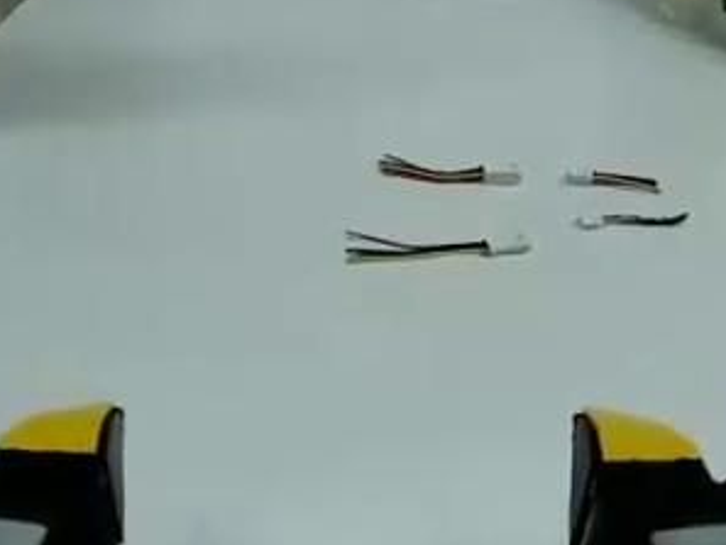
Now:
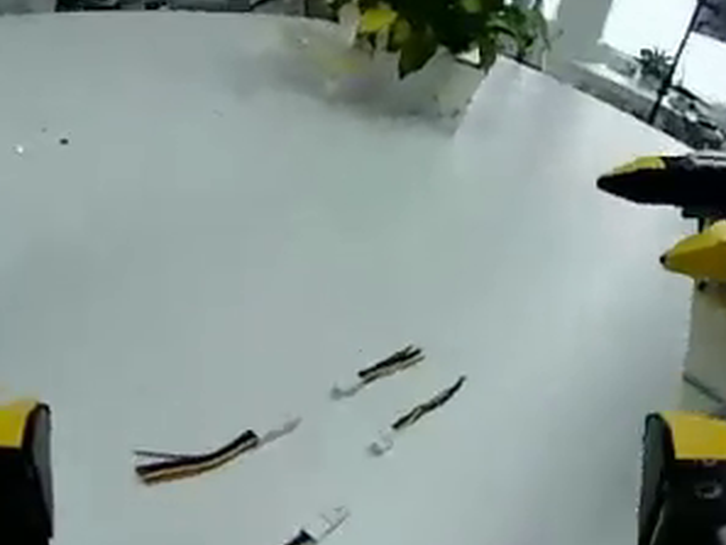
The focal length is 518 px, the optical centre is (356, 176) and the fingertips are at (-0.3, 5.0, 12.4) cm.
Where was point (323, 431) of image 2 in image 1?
[541, 196]
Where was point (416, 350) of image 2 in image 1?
[653, 182]
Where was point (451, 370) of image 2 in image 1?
[678, 205]
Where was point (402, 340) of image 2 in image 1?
[642, 172]
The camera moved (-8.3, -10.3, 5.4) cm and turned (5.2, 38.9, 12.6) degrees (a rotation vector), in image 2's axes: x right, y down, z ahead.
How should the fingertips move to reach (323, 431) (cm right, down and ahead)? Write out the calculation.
Match in image 1: (541, 196)
Lens distortion: too large to triangulate
Depth: about 26.7 cm
Right of the camera: about -1.9 cm
Down from the camera: about 14.4 cm
Offset = (right, down, depth) - fingertips = (-1.9, 14.4, 26.7) - (-0.3, 5.0, 12.4) = (-1.6, 9.4, 14.3) cm
Would the fingertips close on that exact spot? no
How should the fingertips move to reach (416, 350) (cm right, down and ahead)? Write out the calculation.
Match in image 1: (653, 182)
Lens distortion: too large to triangulate
Depth: about 34.7 cm
Right of the camera: about 4.2 cm
Down from the camera: about 12.2 cm
Offset = (right, down, depth) - fingertips = (4.2, 12.2, 34.7) - (-0.3, 5.0, 12.4) = (4.5, 7.2, 22.3) cm
Would the fingertips close on that exact spot? no
